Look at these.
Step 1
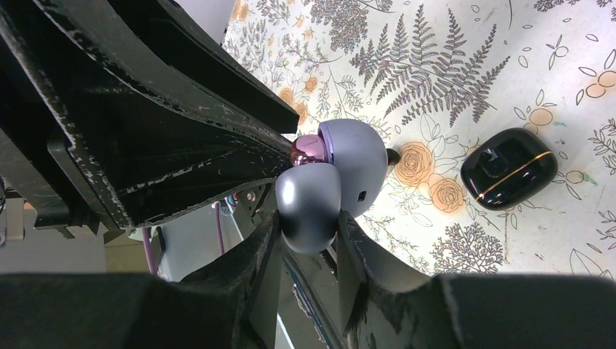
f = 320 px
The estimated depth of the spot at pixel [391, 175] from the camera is 11.5 inches.
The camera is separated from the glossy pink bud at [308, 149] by 5.1 inches.
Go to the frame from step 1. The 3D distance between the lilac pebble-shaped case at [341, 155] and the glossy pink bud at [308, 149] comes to 0.5 inches.
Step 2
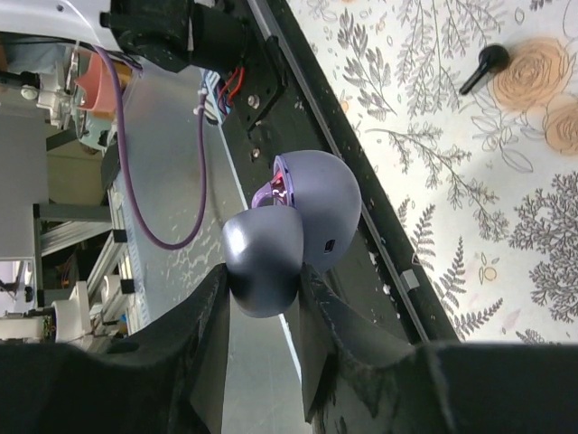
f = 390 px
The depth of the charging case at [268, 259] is 4.7 inches.
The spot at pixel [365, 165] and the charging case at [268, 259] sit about 8.4 inches from each other.
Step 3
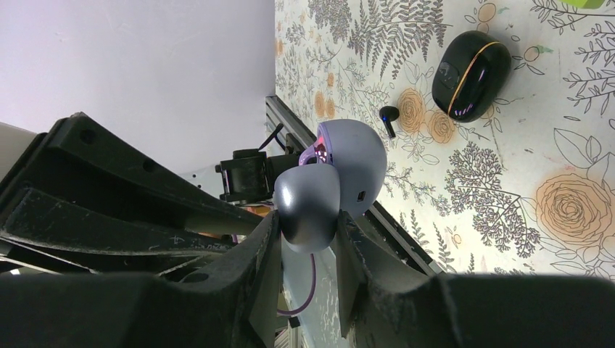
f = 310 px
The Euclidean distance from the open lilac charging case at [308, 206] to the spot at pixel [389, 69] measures 8.9 inches.
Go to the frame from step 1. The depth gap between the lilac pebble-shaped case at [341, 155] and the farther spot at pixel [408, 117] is 6.0 inches.
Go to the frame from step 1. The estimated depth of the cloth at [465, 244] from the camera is 9.4 inches.
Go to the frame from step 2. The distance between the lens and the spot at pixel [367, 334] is 3.1 inches.
